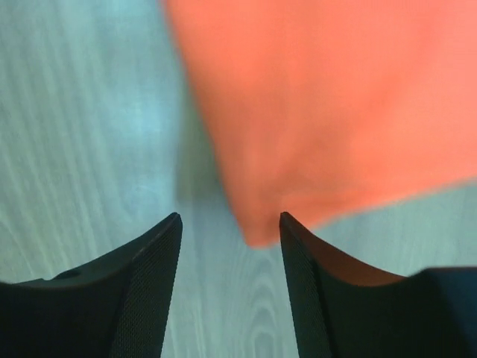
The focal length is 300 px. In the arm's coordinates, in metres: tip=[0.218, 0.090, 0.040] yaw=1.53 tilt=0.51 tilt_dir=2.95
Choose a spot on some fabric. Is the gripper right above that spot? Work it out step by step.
Fabric: at (338, 104)
Going straight down, the gripper lands at: (227, 199)
Gap right in the image: about 0.060 m
Gap up in the image: about 0.053 m
Image right, in the arm's axes = (cos(yaw), sin(yaw)) = (cos(1.53), sin(1.53)) = (0.041, 0.999)
Image up, in the arm's axes = (-sin(yaw), cos(yaw)) = (-0.999, 0.041)
Move = gap right * image right + gap up * image up = 0.060 * (0.041, 0.999) + 0.053 * (-0.999, 0.041) = (-0.050, 0.062) m
New position = tip + move = (0.218, 0.090) + (-0.050, 0.062) = (0.168, 0.152) m
Length of the move = sqrt((-0.050)^2 + 0.062^2) = 0.080 m
Lined up (within 0.02 m)? 0.080 >= 0.02, so no
